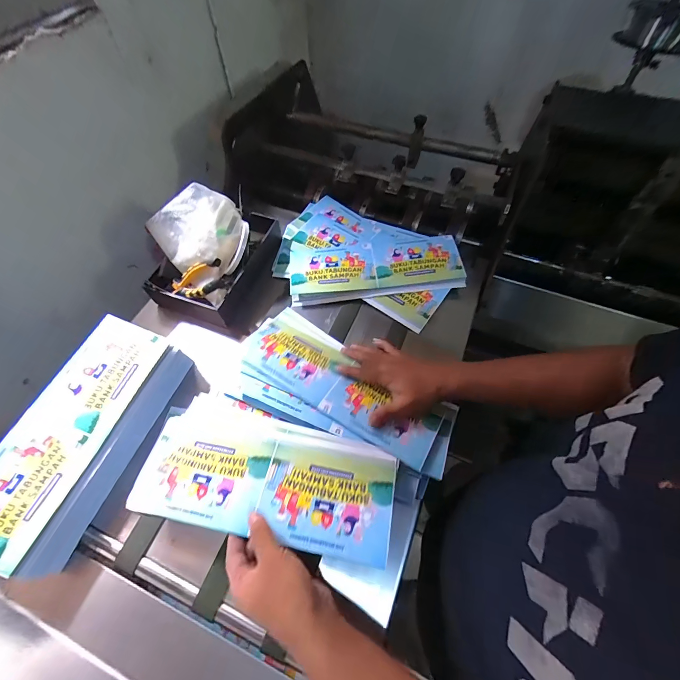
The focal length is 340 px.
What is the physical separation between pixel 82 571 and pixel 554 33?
46.16 inches

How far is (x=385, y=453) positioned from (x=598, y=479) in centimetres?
24.0

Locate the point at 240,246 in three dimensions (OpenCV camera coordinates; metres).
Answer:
(-0.173, -0.163, 0.584)

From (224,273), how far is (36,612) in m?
0.51

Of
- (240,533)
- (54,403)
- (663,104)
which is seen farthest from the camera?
(663,104)

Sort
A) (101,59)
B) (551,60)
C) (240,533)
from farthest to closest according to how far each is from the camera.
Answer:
(551,60) > (101,59) > (240,533)

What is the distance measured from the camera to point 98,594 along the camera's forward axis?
418mm

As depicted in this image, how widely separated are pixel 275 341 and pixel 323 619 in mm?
343

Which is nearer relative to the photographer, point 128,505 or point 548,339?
point 128,505

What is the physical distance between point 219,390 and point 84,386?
172mm

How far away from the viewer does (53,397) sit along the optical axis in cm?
44.2

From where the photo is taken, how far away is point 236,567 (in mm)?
348

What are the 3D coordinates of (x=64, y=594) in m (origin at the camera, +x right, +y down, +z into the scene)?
(-0.336, 0.309, 0.410)

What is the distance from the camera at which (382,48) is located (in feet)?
2.65

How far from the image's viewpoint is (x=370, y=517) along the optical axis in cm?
37.9

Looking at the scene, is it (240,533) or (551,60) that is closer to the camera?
(240,533)

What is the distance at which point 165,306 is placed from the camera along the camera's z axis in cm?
60.5

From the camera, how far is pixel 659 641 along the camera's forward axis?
0.554ft

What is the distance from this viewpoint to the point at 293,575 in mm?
312

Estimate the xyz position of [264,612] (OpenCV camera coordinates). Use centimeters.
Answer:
(-6.5, 23.5, 29.0)

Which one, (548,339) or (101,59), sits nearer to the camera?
(101,59)

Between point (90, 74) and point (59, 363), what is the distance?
52.3 cm

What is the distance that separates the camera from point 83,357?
469 mm
